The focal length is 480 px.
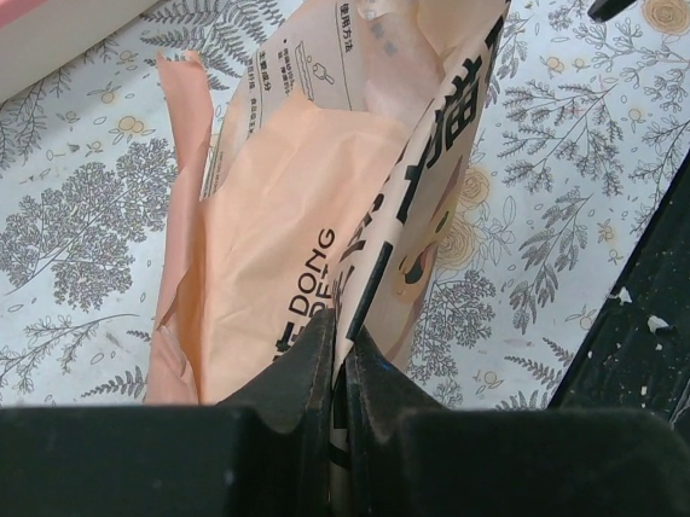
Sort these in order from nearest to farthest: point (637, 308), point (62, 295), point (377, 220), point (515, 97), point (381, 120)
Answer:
1. point (377, 220)
2. point (381, 120)
3. point (62, 295)
4. point (637, 308)
5. point (515, 97)

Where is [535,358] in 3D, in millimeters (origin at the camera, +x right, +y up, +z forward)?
(119, -62, 292)

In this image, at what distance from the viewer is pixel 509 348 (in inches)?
11.53

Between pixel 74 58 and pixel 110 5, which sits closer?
pixel 110 5

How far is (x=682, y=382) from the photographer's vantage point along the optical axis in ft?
0.97

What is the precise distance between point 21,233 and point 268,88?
0.660ft

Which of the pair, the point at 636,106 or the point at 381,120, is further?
the point at 636,106

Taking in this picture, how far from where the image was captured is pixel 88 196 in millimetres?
301

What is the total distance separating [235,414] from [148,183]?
298mm

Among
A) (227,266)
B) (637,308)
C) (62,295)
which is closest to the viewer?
(227,266)

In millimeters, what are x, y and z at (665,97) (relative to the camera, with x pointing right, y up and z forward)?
(235, 118, 346)

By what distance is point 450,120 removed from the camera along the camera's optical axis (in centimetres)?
13.8

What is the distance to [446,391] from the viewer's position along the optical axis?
0.931 feet

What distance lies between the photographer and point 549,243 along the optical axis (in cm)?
31.2

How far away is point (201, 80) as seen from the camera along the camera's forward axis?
0.563 feet

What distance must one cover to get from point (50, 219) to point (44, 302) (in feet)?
0.17

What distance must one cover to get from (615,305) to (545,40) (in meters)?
0.20

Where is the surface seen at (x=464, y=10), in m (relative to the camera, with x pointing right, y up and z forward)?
(0.037, 0.077, 0.148)

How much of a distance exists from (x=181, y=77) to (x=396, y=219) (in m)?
0.11

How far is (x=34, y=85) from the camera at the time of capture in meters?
0.32

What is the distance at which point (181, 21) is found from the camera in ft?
1.10

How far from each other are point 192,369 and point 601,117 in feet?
1.08

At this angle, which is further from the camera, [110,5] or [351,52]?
[110,5]
